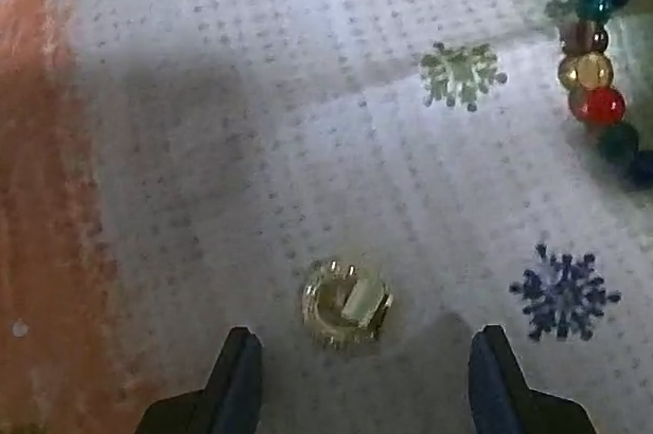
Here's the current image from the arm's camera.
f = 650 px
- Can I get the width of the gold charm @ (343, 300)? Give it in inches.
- 0.7 in
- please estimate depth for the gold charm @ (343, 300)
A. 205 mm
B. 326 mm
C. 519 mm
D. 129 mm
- D
